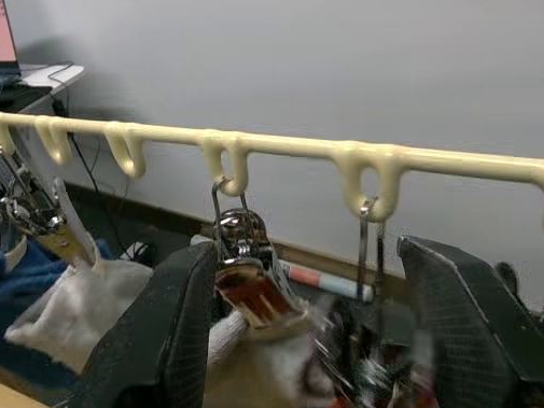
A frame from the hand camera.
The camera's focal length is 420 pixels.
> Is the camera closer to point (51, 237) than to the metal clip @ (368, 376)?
Nope.
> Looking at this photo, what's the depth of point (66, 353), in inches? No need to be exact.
8
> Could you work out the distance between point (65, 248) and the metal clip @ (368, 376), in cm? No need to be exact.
15
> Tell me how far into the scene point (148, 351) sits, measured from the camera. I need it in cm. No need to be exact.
6
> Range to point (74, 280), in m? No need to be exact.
0.19
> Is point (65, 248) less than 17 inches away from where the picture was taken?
Yep.
